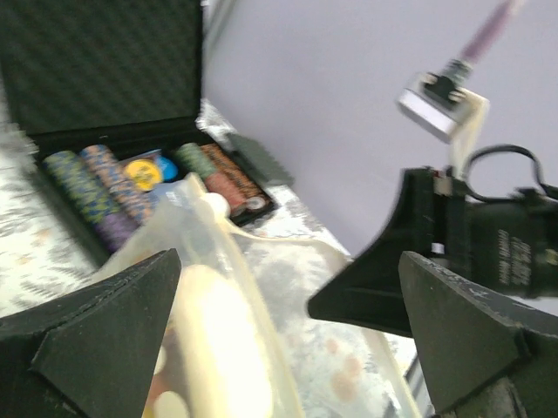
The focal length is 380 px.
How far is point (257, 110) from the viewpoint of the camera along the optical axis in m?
0.795

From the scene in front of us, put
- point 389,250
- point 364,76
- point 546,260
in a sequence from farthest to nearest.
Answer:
1. point 364,76
2. point 389,250
3. point 546,260

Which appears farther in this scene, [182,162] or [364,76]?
[364,76]

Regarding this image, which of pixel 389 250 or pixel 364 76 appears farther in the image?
pixel 364 76

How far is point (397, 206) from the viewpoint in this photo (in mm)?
220

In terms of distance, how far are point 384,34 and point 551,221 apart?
0.516 m

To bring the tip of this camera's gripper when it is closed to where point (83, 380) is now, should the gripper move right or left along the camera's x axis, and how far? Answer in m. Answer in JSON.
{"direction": "left", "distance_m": 0.047}

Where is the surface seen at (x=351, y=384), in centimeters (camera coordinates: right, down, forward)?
(9.9, 23.9, 50.1)

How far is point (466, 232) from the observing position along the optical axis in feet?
0.635

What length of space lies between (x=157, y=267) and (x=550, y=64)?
23.78 inches

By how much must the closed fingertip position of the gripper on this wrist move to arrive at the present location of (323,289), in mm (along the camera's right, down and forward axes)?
(27, 34, 104)

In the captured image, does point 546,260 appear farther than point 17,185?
No

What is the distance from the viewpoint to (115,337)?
0.098 meters

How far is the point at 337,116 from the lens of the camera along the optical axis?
2.290 ft

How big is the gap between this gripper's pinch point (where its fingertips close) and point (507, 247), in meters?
0.127

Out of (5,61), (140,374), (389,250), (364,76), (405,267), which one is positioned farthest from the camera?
(364,76)

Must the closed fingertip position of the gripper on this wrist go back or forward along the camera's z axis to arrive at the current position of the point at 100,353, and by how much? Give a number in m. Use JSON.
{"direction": "back", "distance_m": 0.058}

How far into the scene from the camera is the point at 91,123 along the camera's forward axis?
0.518m

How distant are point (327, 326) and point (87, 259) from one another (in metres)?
0.333

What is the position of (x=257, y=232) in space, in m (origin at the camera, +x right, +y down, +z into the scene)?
(-0.034, 0.038, 0.612)

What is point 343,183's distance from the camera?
2.390 ft

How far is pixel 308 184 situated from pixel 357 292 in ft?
1.781

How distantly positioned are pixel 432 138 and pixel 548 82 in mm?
174

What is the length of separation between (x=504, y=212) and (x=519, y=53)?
446 mm

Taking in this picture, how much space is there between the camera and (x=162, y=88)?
1.961ft

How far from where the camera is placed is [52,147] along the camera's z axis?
0.466 m

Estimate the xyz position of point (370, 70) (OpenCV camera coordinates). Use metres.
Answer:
(0.158, -0.239, 0.643)
